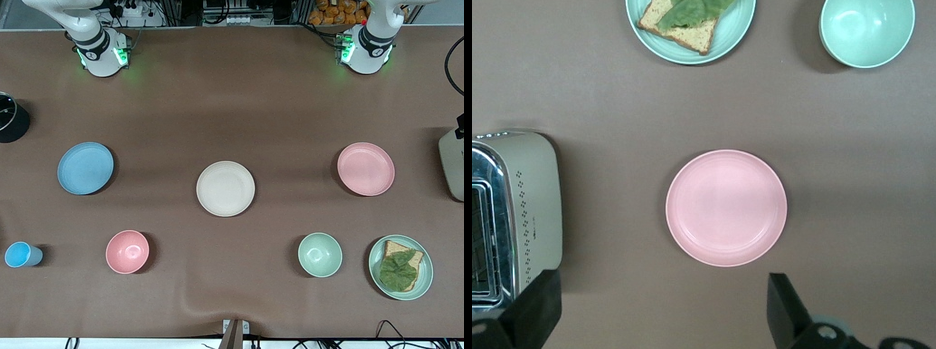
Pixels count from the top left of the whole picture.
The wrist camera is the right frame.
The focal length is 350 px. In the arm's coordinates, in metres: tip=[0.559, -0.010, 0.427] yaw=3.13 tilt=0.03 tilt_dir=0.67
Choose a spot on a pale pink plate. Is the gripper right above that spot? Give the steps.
Pale pink plate: at (727, 206)
Going straight down, the gripper lands at: (686, 170)
Error right in the image: about 0.068 m
Error up in the image: about -0.063 m
Image right, in the arm's axes = (cos(yaw), sin(yaw)) = (cos(3.13), sin(3.13)) = (-1.000, 0.012)
Image up, in the arm's axes = (-sin(yaw), cos(yaw)) = (-0.012, -1.000)
Move = error right * image right + error up * image up = 0.068 * (-1.000, 0.012) + (-0.063) * (-0.012, -1.000) = (-0.067, 0.064) m
Goal = tip + move = (0.559, -0.010) + (-0.067, 0.064) = (0.492, 0.054) m
Length of the move = sqrt((-0.067)^2 + 0.064^2) = 0.093 m
Lined up (within 0.02 m)? 0.093 >= 0.02, so no
